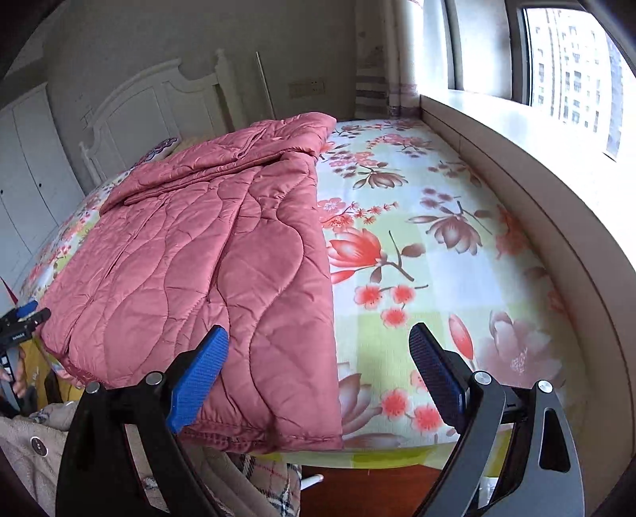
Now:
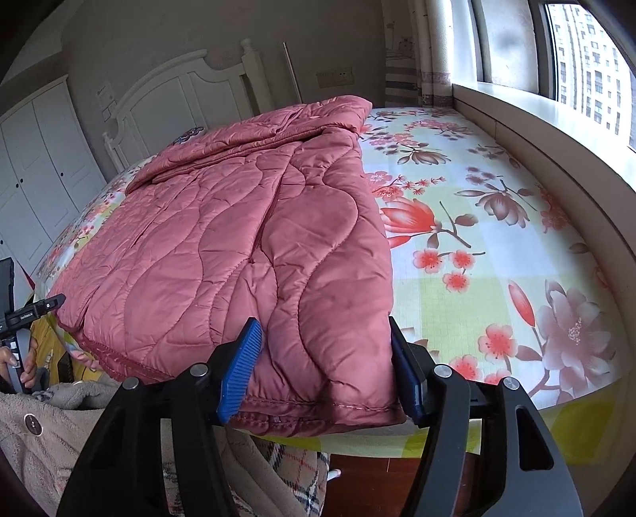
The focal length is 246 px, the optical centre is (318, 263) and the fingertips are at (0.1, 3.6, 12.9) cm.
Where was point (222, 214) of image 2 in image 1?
[184, 249]
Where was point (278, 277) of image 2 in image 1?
[231, 316]
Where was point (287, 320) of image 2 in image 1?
[240, 360]
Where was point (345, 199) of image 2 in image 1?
[293, 238]
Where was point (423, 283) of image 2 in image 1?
[362, 319]
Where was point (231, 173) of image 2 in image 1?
[194, 202]
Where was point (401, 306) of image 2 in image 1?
[339, 343]
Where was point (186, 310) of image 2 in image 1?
[155, 344]
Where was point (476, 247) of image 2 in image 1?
[420, 280]
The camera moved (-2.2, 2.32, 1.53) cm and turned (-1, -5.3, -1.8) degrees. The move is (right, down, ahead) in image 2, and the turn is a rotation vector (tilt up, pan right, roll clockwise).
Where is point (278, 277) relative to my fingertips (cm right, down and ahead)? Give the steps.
Same point in image 1: (231, 316)
Lens distortion: too large to triangulate
Estimated depth ≈ 13.9 cm
Right of the camera = (x - centre x) * depth / focal length = (278 - 318) * 13.9 / 246 = -2.3 cm
Down from the camera = (y - centre y) * depth / focal length = (277 - 263) * 13.9 / 246 = 0.8 cm
From the fingertips = (right, down, depth) - fingertips = (-2.3, 0.8, 13.9) - (0.1, 3.6, 12.9) = (-2.4, -2.8, 1.0) cm
Between the fingers? no
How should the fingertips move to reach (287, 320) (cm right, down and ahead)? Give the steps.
Same point in image 1: (240, 360)
Lens distortion: too large to triangulate
Estimated depth ≈ 11.6 cm
Right of the camera = (x - centre x) * depth / focal length = (287 - 318) * 11.6 / 246 = -1.5 cm
Down from the camera = (y - centre y) * depth / focal length = (320 - 263) * 11.6 / 246 = 2.7 cm
From the fingertips = (right, down, depth) - fingertips = (-1.5, 2.7, 11.6) - (0.1, 3.6, 12.9) = (-1.6, -0.9, -1.3) cm
Between the fingers? maybe
